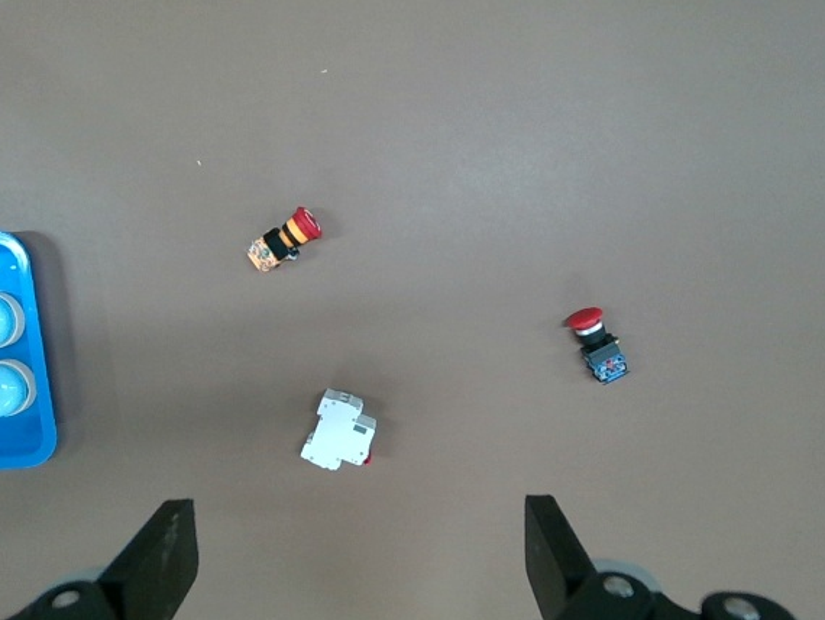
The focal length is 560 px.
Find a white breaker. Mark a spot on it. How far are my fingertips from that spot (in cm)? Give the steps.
Where the fingertips would meet: at (360, 507), depth: about 16.4 cm
White breaker: at (343, 432), depth: about 60.6 cm
Ahead = object depth - fingertip depth = 60.6 - 16.4 = 44.2 cm
Right of the fingertips: about -4.7 cm
Down from the fingertips: about 7.9 cm
Distance = sqrt(ahead^2 + right^2 + down^2) = sqrt(44.2^2 + (-4.7)^2 + 7.9^2) = 45.1 cm
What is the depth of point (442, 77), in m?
0.590
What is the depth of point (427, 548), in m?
0.658
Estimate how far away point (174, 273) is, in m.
0.622
